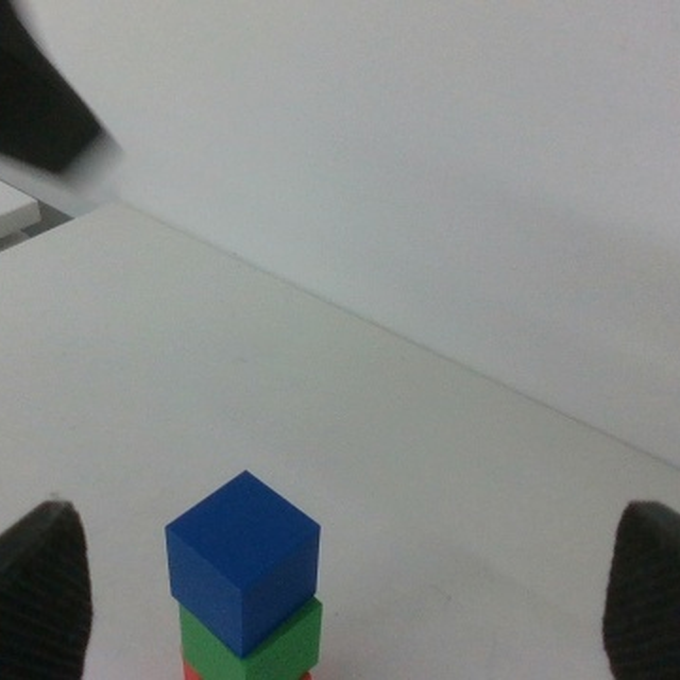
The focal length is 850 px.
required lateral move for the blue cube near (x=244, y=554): Left
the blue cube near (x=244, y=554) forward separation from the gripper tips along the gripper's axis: 8.3in
